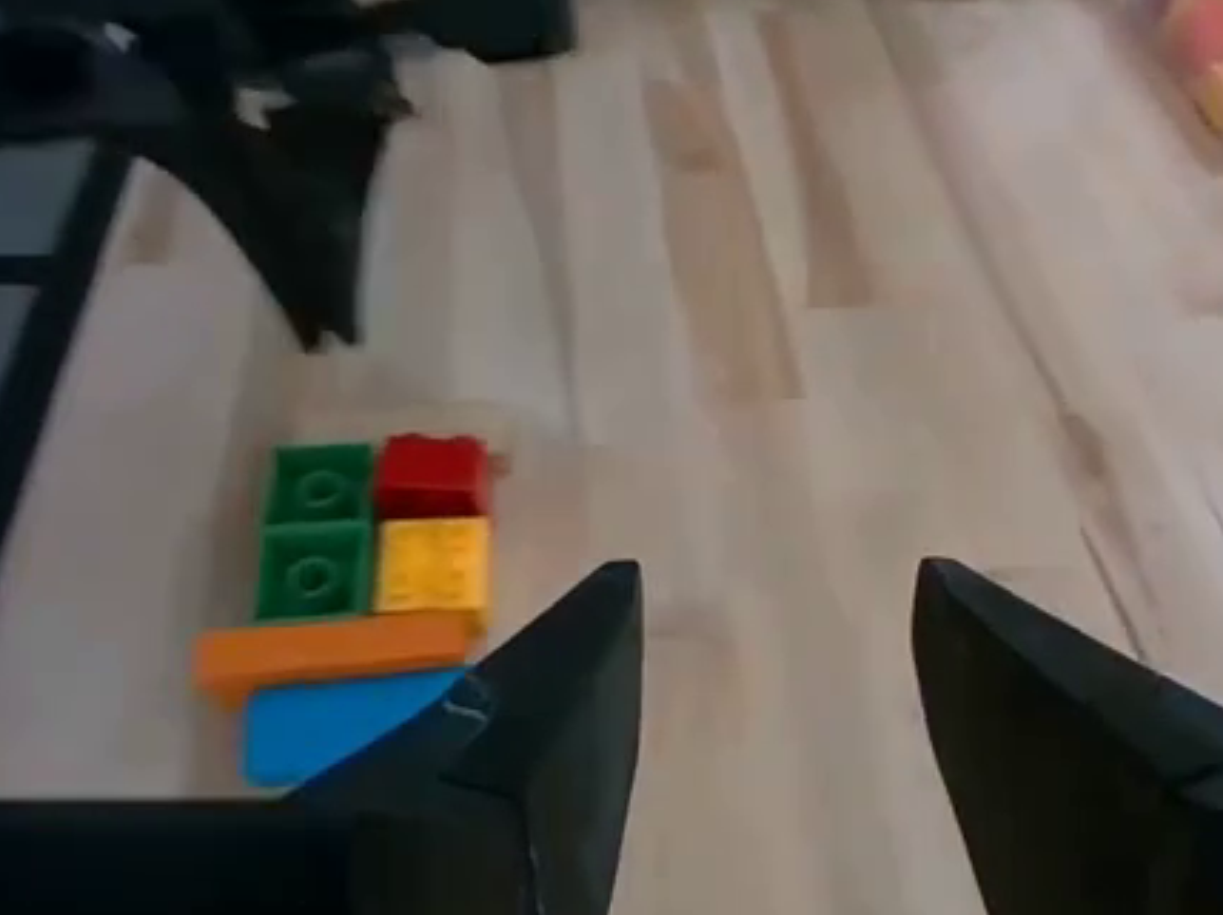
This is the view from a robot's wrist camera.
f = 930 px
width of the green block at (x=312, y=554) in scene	3 centimeters.
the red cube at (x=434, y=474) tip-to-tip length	3 centimeters.
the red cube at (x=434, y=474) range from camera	29 centimeters.
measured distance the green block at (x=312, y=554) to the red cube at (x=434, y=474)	4 centimeters.
